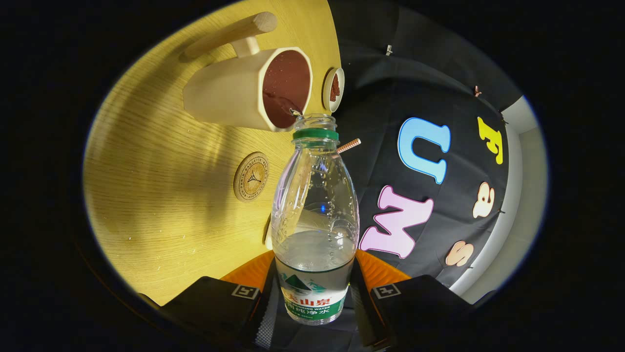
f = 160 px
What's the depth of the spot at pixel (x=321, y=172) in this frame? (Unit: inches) 3.8
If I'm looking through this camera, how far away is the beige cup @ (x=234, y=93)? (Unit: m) 0.078
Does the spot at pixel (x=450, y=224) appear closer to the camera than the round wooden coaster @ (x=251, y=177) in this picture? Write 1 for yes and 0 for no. 0
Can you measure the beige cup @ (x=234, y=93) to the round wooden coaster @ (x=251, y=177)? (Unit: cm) 21.5
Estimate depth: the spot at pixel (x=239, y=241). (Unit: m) 0.284
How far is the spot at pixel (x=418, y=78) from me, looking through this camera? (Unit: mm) 602
